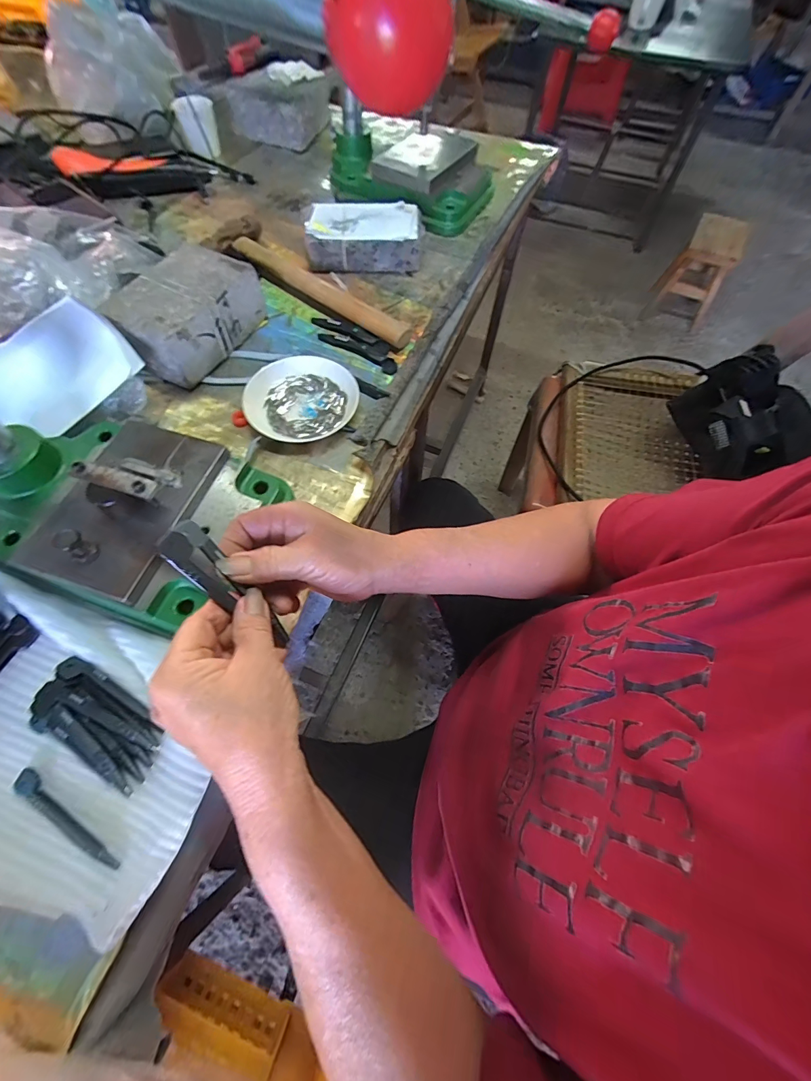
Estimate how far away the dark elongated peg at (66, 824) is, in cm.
26.4
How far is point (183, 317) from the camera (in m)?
0.42
